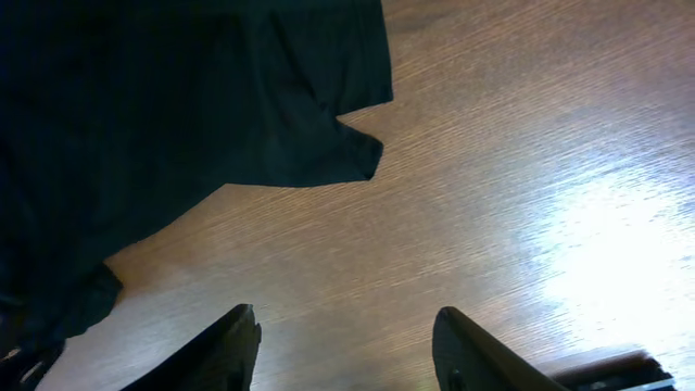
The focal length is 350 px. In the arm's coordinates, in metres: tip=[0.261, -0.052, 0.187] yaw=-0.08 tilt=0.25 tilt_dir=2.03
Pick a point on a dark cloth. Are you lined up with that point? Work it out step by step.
Dark cloth: pixel (177, 98)
Where the gripper would land: (376, 185)
Gap right in the image ≈ -0.164 m
Gap up in the image ≈ 0.068 m
Image right, in the arm's axes = (cos(yaw), sin(yaw)) = (cos(-0.08), sin(-0.08)) = (0.997, -0.080)
Image up, in the arm's axes = (-sin(yaw), cos(yaw)) = (0.080, 0.997)
Move = gap right * image right + gap up * image up = -0.164 * (0.997, -0.080) + 0.068 * (0.080, 0.997) = (-0.158, 0.081) m
Goal = tip + move = (0.261, -0.052) + (-0.158, 0.081) = (0.103, 0.029) m
Distance to move = sqrt((-0.158)^2 + 0.081^2) = 0.178 m
Lined up (within 0.02 m)? 0.178 >= 0.02, so no
